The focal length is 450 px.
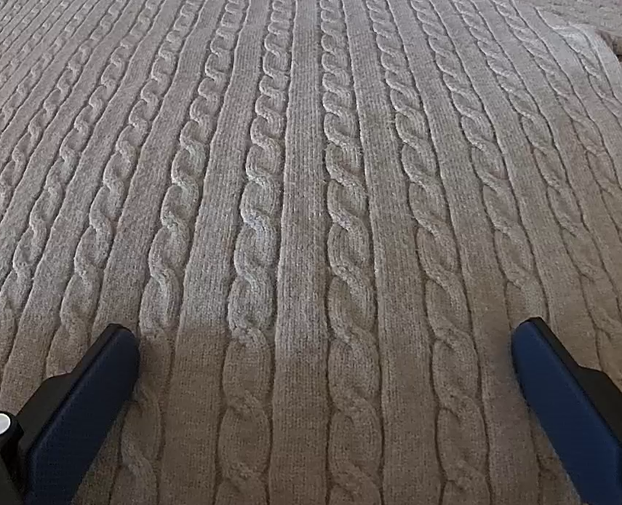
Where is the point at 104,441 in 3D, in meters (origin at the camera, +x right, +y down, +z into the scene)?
(-0.050, 0.047, 0.094)

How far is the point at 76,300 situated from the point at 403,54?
17.1cm

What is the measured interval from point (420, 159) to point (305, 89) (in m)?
0.060

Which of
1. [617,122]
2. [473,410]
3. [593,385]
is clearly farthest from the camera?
[617,122]

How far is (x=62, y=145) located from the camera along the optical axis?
0.517 ft

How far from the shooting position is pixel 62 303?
0.381 ft

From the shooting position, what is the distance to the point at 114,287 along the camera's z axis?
0.392 ft

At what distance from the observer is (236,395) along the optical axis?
4.01 inches

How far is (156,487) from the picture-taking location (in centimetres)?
8.8

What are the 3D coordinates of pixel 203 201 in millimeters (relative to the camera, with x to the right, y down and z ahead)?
(-34, -15, 137)

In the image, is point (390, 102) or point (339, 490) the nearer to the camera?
point (339, 490)

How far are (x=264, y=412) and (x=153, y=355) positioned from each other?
0.032 m

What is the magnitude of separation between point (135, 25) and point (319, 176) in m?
0.173

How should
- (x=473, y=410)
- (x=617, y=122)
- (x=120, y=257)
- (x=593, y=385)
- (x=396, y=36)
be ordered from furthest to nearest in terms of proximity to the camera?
(x=396, y=36)
(x=617, y=122)
(x=120, y=257)
(x=473, y=410)
(x=593, y=385)

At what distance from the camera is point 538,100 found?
16.6cm

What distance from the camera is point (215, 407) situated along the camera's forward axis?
10.0 cm

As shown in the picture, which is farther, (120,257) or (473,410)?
(120,257)

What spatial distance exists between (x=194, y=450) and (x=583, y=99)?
0.655 feet

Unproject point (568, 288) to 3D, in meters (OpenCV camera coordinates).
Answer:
(0.074, 0.012, 0.114)

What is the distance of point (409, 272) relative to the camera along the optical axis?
4.71 inches

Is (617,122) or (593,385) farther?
(617,122)

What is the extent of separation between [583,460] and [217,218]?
4.49 inches

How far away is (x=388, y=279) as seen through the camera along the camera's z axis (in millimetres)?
118
